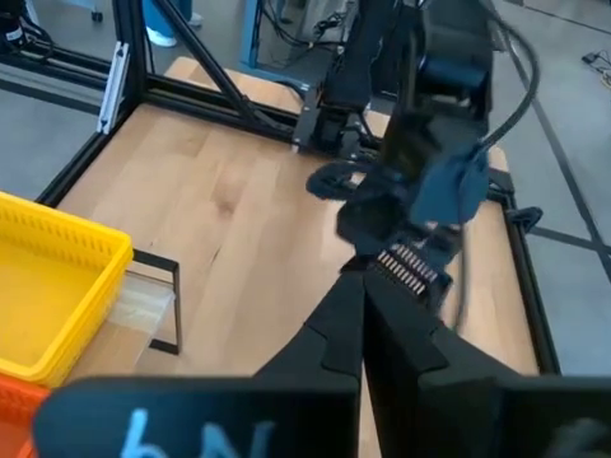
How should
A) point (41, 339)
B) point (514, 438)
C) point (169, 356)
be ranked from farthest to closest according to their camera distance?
point (169, 356)
point (41, 339)
point (514, 438)

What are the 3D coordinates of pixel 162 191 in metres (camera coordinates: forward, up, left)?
(0.633, 0.058, 0.220)

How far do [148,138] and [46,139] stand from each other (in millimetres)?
1351

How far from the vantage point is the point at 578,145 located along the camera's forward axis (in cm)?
289.7

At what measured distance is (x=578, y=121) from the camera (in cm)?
316.8

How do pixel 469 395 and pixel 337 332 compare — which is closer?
pixel 469 395

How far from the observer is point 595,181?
261.4cm

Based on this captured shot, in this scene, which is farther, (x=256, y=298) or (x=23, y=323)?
(x=256, y=298)

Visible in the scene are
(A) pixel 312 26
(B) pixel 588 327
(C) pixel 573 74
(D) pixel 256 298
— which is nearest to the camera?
(D) pixel 256 298

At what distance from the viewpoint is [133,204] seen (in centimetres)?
60.4

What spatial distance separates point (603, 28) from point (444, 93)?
6.055m

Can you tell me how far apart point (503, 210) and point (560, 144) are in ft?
8.461

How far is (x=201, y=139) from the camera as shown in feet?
2.400

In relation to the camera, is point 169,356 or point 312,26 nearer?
point 169,356

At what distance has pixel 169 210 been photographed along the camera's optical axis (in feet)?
2.009

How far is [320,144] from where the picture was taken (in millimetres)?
763

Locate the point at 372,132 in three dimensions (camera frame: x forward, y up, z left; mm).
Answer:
(839, 199, -139)

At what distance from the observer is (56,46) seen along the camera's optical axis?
0.786m

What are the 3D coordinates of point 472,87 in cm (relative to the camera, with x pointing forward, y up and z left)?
(35.6, 12.7, -14.9)

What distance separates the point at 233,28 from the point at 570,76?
10.442ft

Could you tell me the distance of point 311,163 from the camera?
0.756m

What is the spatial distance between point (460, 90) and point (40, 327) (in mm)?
394

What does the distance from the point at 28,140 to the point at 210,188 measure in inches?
59.21
